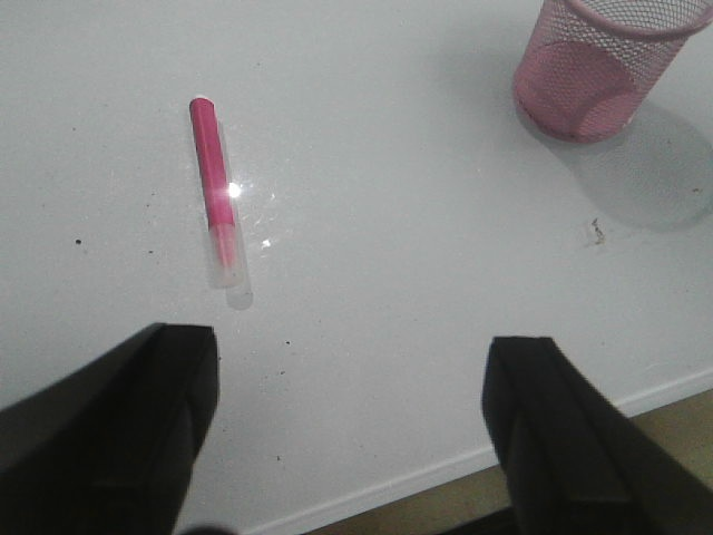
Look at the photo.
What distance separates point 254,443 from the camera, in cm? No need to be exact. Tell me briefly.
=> Along the camera's viewing axis, point 254,443 is 29 centimeters out.
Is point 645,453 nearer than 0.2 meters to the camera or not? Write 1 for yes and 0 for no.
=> 1
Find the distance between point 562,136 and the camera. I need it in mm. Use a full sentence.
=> Seen from the camera, point 562,136 lies at a depth of 358 millimeters.
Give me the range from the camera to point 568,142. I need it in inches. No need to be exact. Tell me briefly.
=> The camera is separated from point 568,142 by 14 inches.
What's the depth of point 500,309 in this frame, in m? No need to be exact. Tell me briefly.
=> From the lens, point 500,309 is about 0.32 meters away.
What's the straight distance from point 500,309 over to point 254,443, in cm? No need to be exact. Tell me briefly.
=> Point 500,309 and point 254,443 are 15 centimeters apart.
